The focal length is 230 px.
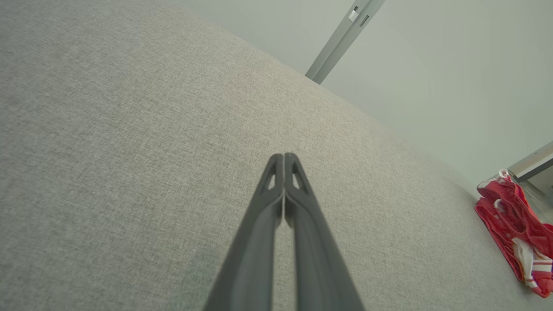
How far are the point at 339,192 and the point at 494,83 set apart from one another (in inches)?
34.60

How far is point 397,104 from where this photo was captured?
80.8 cm

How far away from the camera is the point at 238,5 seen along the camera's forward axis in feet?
2.036

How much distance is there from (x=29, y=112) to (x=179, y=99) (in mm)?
104

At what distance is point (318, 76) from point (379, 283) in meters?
0.685

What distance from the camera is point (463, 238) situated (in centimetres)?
32.8

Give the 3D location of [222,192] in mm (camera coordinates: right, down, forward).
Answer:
(-42, 29, 177)

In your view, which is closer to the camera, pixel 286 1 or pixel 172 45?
pixel 172 45

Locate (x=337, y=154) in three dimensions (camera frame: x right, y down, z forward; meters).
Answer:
(0.079, -0.003, 0.287)

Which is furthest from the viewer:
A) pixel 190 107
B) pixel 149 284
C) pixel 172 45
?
pixel 172 45

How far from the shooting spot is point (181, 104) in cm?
20.9

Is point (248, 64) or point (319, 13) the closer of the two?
point (248, 64)

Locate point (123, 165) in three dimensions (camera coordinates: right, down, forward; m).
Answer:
(-0.105, 0.007, 0.153)

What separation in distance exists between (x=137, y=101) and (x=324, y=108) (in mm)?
261

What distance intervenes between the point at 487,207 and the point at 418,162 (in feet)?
0.518

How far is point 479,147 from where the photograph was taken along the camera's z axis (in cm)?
89.7

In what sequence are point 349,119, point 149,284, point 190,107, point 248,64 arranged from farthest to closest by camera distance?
1. point 349,119
2. point 248,64
3. point 190,107
4. point 149,284

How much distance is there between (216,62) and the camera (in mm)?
283

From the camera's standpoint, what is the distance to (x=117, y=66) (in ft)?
0.657

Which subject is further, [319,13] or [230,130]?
[319,13]

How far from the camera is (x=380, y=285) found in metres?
0.201

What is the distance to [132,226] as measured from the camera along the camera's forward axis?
13.7cm

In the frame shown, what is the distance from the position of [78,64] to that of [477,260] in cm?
52.7
